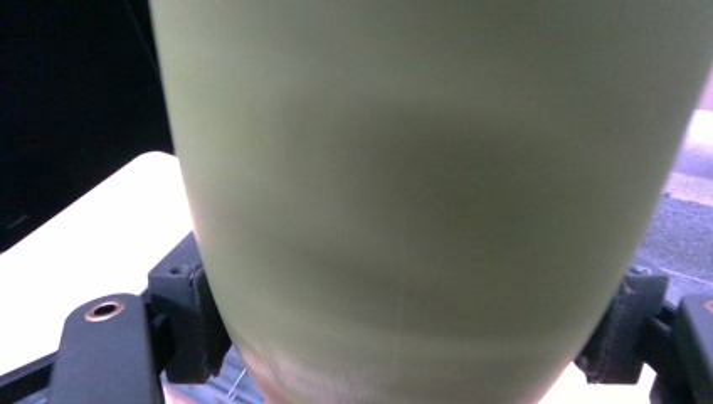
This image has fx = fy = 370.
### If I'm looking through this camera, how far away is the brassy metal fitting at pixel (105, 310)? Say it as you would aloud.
seven centimetres

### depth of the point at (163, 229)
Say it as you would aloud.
forty-five centimetres

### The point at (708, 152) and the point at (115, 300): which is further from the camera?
the point at (708, 152)

